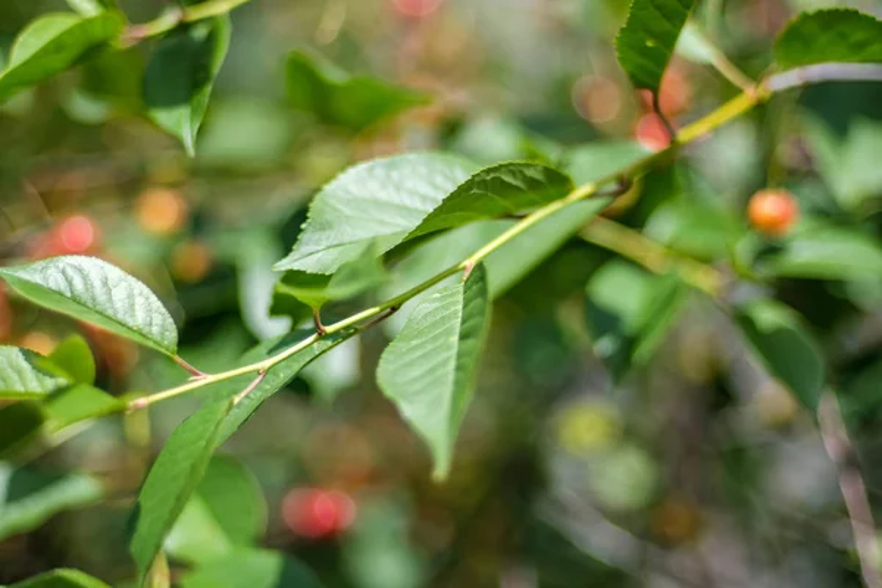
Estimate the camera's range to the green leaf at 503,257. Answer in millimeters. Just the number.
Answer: 316
